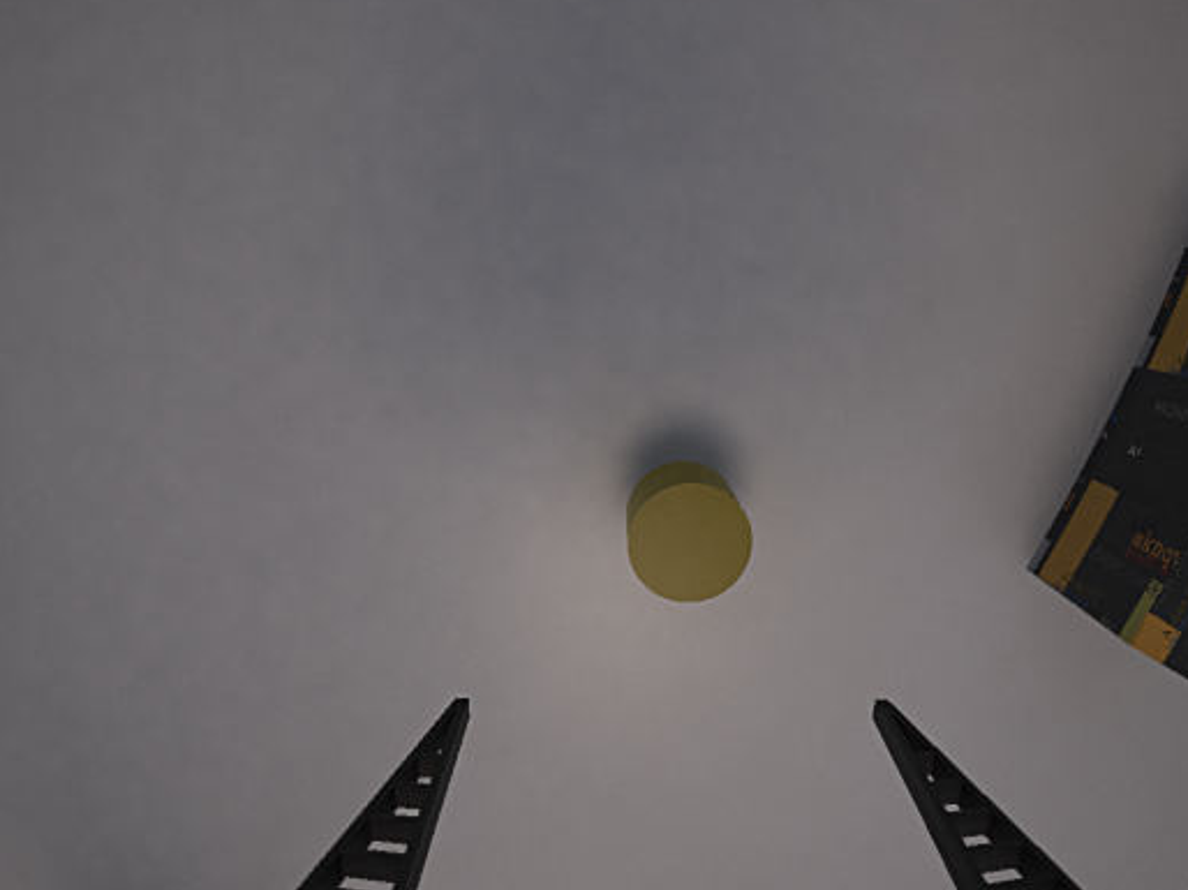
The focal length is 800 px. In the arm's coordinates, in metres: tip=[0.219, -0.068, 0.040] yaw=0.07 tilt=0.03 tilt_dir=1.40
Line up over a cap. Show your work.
Cap: at (687, 532)
Spot straight below the gripper: (655, 574)
Error right in the image ≈ 0.008 m
Error up in the image ≈ 0.012 m
Image right, in the arm's axes = (cos(yaw), sin(yaw)) = (cos(0.07), sin(0.07)) = (0.998, 0.070)
Image up, in the arm's axes = (-sin(yaw), cos(yaw)) = (-0.070, 0.998)
Move = error right × image right + error up × image up = 0.008 × (0.998, 0.070) + 0.012 × (-0.070, 0.998) = (0.007, 0.013) m
Goal = tip + move = (0.219, -0.068) + (0.007, 0.013) = (0.226, -0.055) m
Distance to move = √(0.007² + 0.013²) = 0.015 m
Already lined up (within 0.02 m)? 0.015 < 0.02, so yes
